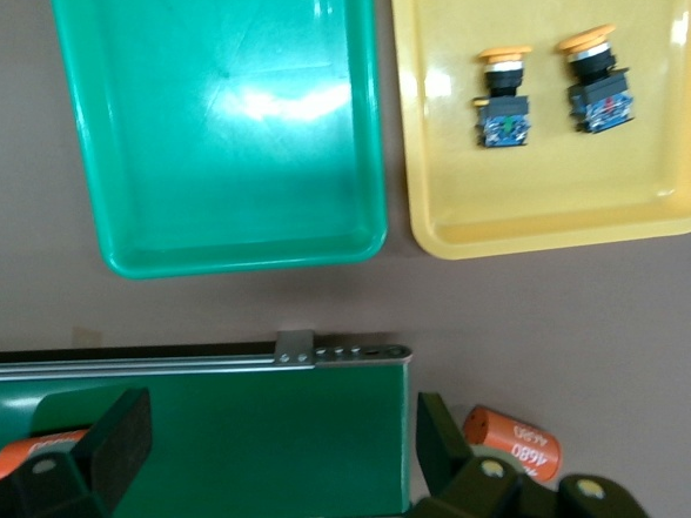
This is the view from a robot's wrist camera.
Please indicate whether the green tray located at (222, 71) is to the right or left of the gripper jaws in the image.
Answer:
left
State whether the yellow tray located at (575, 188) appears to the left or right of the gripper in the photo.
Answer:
right
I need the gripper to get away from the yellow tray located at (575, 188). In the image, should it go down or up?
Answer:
down
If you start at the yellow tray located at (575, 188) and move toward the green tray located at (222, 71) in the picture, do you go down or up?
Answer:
up
